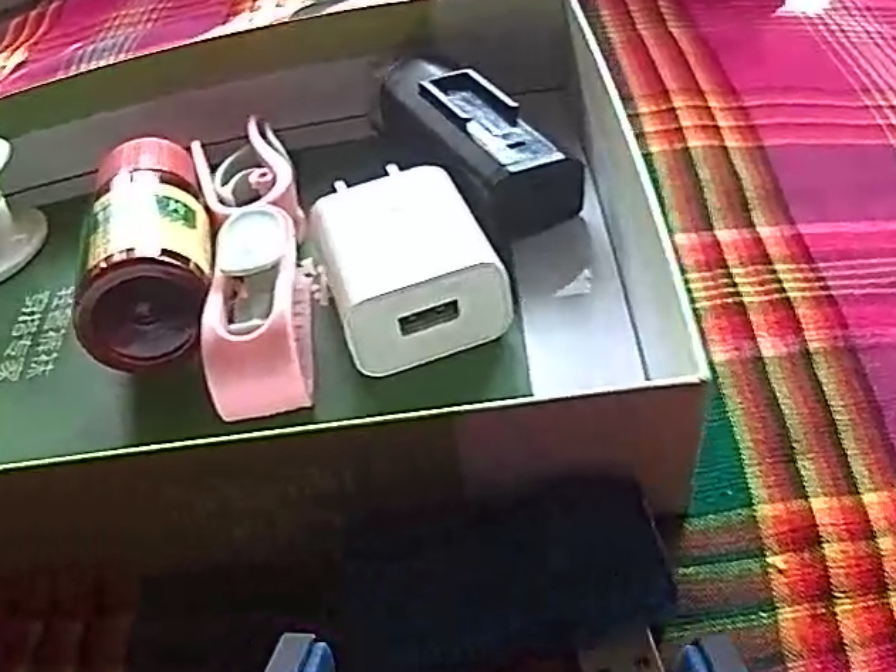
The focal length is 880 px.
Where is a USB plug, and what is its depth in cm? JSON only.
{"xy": [506, 594], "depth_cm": 13.3}
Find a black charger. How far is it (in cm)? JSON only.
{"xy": [487, 142], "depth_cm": 19.0}
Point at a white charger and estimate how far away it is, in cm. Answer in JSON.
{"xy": [413, 294], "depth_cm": 16.4}
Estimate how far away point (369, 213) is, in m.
0.178
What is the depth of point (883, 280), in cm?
18.3
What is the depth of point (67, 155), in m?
0.233
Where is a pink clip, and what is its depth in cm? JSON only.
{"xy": [254, 326], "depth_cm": 16.2}
